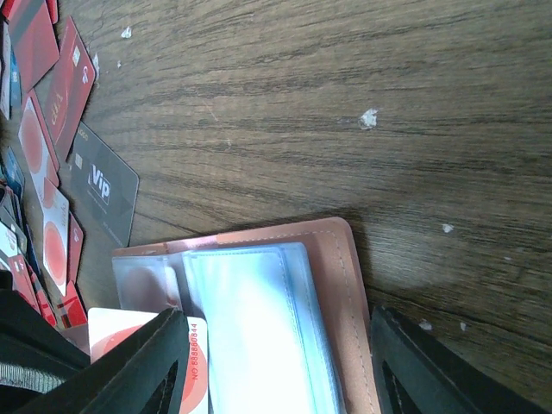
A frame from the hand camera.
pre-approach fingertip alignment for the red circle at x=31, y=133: Left by 0.211m, then up by 0.008m.
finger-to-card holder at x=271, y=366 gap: 0.030m.
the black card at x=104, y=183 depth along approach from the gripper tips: 0.119m.
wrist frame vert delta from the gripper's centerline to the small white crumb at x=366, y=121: Up by 0.054m.
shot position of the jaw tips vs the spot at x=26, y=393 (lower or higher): Higher.
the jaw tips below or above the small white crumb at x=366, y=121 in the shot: Below.
